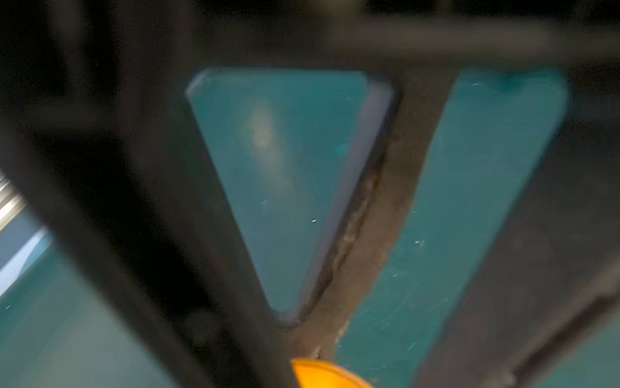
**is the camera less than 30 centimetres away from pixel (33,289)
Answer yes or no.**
no

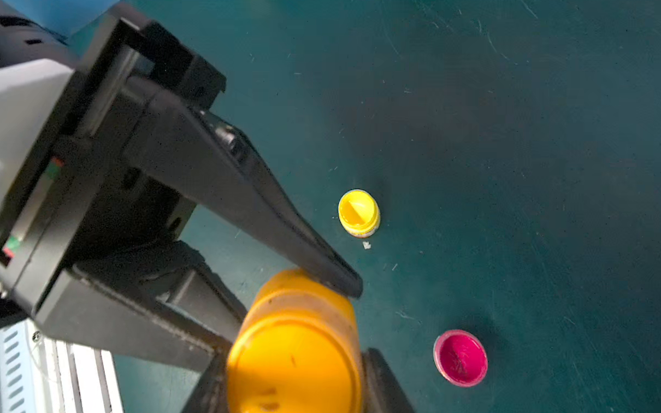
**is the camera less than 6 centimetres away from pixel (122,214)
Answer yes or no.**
no

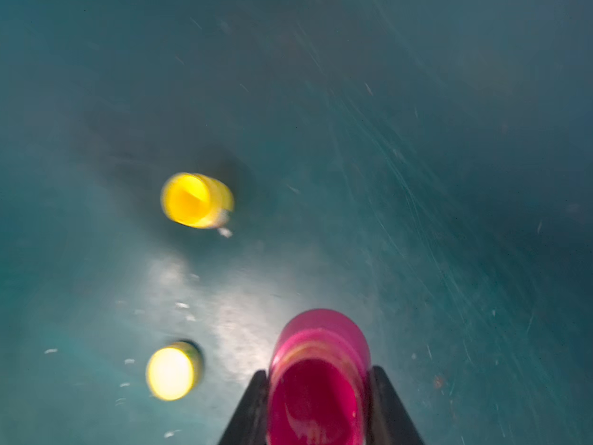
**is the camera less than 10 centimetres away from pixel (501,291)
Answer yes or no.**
no

